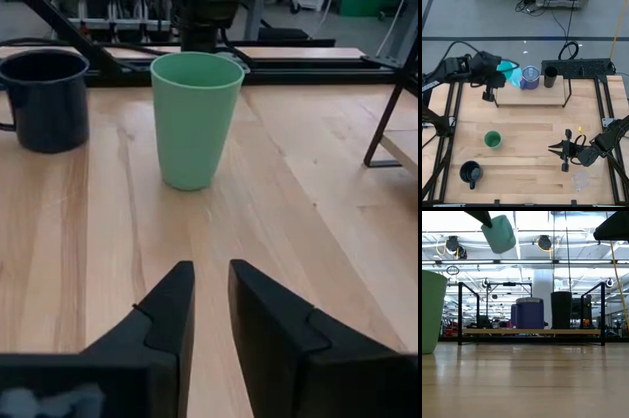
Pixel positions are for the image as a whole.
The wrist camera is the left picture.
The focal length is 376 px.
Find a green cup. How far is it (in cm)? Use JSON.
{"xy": [195, 116], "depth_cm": 33.1}
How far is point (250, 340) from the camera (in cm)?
8.3
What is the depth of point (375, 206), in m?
0.40
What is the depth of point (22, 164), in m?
0.42
